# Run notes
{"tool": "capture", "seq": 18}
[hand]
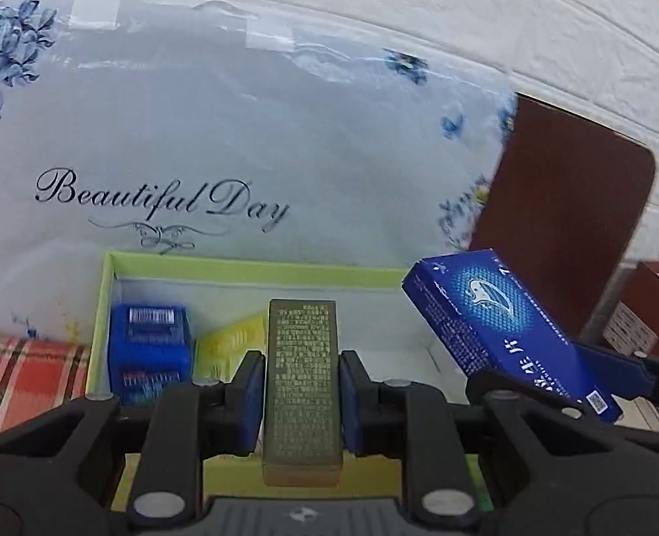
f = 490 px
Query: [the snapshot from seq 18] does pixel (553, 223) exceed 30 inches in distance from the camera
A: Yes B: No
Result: B: No
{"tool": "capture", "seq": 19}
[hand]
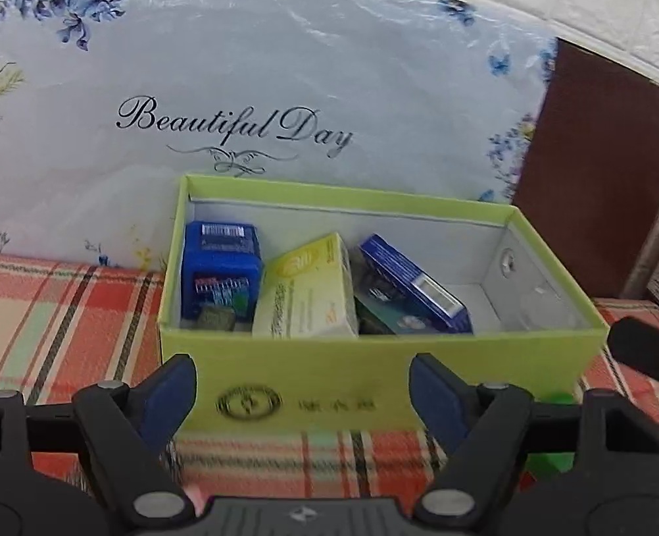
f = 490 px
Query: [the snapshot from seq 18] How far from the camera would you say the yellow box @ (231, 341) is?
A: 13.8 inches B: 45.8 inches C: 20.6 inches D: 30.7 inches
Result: A: 13.8 inches
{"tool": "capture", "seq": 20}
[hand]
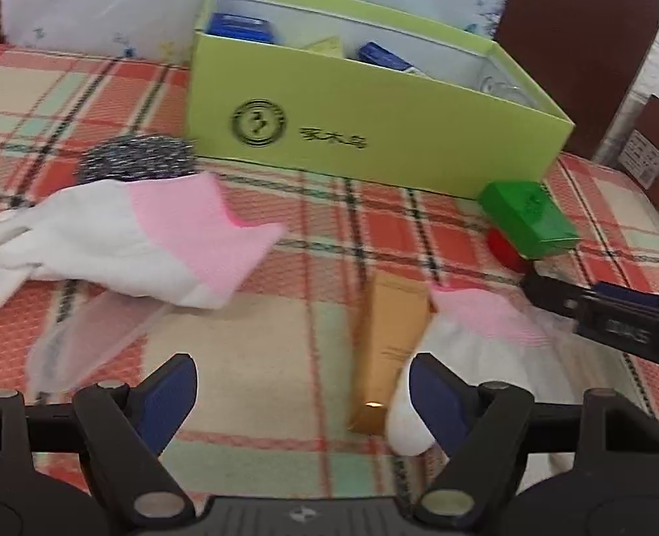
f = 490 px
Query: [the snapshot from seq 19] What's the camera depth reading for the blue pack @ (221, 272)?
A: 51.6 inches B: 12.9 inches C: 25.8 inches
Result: B: 12.9 inches
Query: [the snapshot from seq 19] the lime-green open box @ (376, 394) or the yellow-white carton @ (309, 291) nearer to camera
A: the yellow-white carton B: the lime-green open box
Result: B: the lime-green open box
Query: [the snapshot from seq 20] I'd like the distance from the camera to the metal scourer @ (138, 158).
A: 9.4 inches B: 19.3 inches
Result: A: 9.4 inches
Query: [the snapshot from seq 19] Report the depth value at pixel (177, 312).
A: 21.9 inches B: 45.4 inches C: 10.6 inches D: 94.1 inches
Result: C: 10.6 inches
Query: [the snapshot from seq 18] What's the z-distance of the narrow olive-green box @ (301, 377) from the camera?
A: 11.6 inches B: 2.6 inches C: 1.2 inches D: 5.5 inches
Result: D: 5.5 inches
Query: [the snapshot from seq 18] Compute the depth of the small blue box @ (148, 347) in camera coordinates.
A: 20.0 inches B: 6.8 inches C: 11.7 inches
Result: C: 11.7 inches
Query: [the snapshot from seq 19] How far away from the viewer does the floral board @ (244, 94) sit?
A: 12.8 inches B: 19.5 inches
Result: A: 12.8 inches
